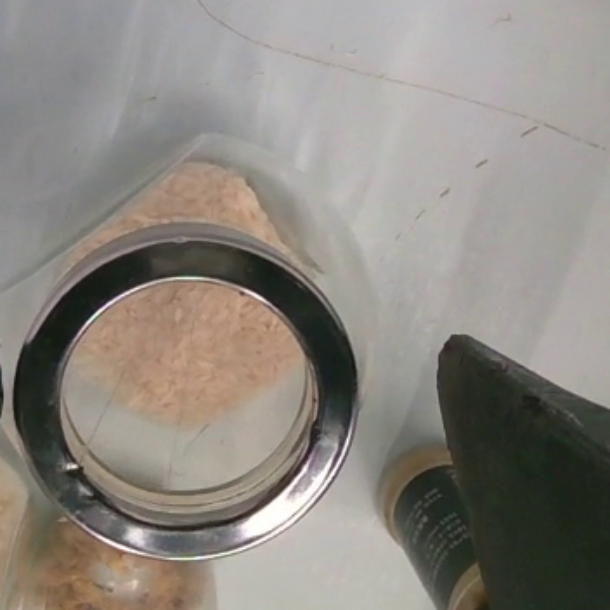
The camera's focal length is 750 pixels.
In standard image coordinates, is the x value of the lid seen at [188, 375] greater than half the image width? No
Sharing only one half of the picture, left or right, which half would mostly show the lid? Left
